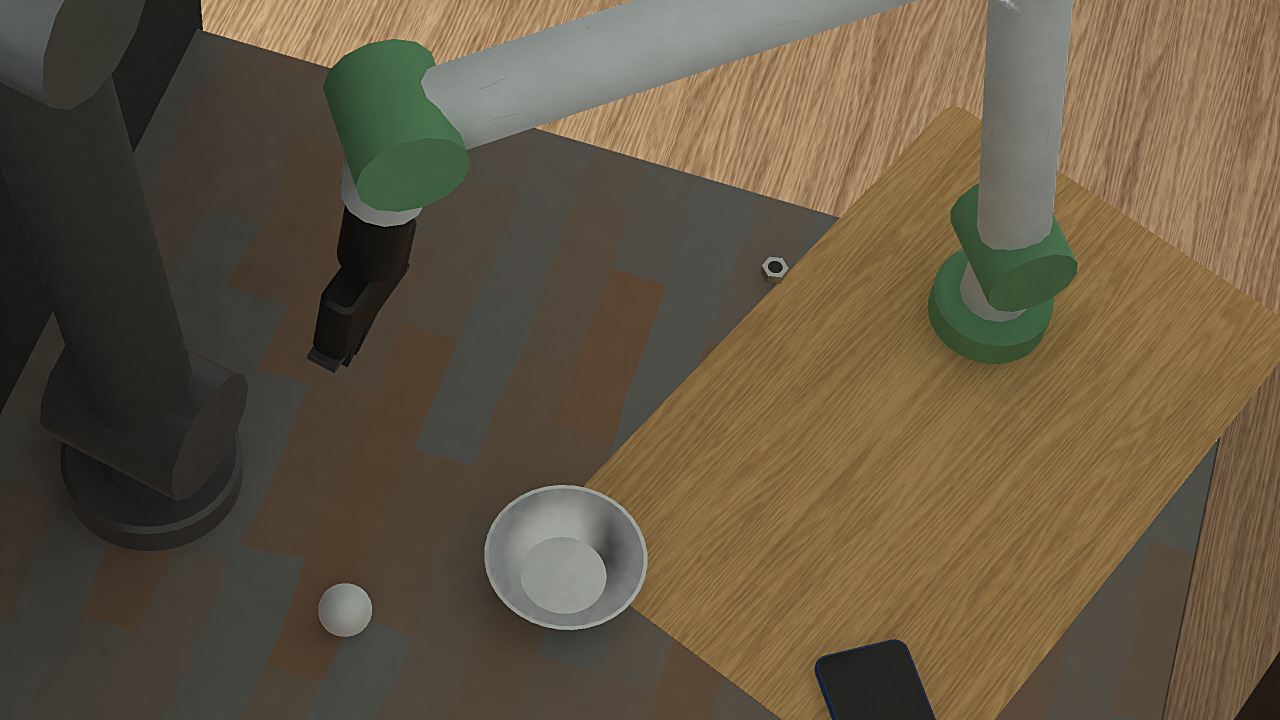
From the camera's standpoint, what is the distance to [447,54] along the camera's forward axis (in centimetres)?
322.0

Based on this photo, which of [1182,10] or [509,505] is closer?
[509,505]

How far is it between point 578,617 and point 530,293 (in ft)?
0.99

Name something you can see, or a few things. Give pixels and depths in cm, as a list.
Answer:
- bowl (565,557): 202.4 cm
- ball (345,610): 194.6 cm

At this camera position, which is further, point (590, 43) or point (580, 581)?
point (580, 581)

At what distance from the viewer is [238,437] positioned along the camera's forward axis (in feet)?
6.63

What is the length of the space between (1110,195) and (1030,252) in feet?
3.90

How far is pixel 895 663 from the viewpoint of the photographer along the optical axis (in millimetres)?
1996

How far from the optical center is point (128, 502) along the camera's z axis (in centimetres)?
198.1

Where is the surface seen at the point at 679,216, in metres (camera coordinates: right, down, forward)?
(0.033, -0.120, 2.211)

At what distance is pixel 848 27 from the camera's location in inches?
129.97

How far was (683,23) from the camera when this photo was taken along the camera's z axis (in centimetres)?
169.3

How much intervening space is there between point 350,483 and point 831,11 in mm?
583

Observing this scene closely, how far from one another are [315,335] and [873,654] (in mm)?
496

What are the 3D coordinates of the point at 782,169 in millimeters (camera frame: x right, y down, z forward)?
(171, -229, 3173)

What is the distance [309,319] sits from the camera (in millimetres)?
2123

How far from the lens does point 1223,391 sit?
2166 mm
